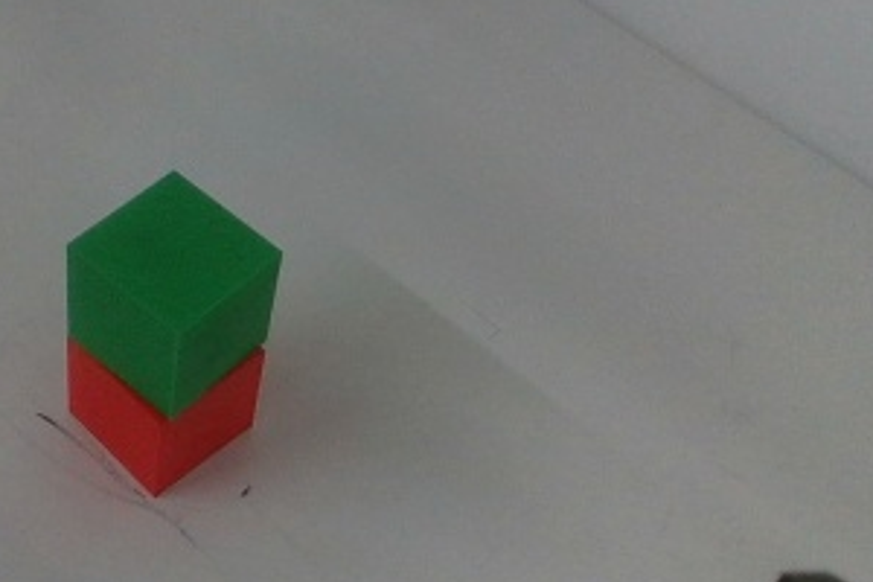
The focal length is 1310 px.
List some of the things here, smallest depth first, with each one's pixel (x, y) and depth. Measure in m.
- green cube: [170, 289], 0.415 m
- red cube: [155, 449], 0.458 m

